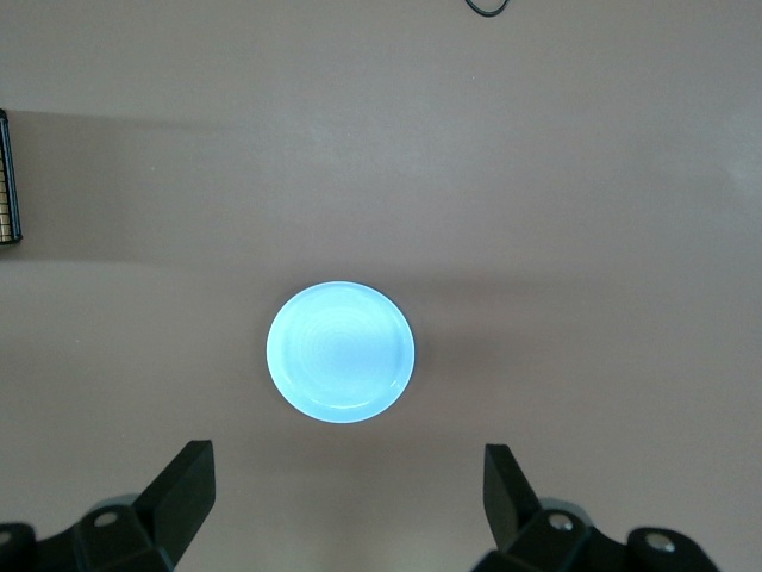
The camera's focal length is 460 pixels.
Q: How far would my fingertips travel in a straight line to get to the plate at <339, 340> (cm)? Leave out the unit.
A: 42.8
